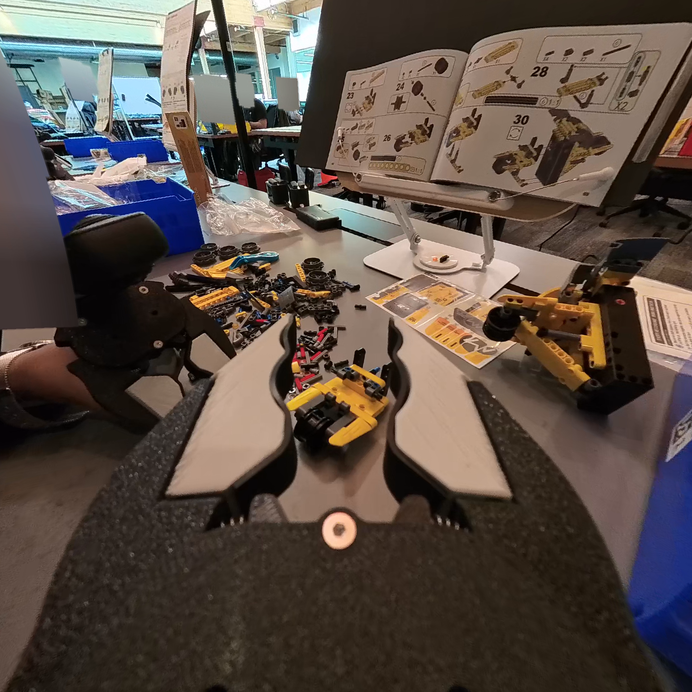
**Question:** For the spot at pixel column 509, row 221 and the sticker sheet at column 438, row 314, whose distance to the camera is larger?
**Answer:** the spot at pixel column 509, row 221

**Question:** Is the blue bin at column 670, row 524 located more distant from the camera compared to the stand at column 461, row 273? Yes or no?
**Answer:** no

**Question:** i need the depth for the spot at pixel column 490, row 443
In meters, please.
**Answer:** 0.073 meters, roughly.

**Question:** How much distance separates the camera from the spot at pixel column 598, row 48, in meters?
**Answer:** I'd say 0.245 meters.

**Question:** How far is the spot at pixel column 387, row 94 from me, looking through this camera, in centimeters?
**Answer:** Close to 37.3 centimeters.

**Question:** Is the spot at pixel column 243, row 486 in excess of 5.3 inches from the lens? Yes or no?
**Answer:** no

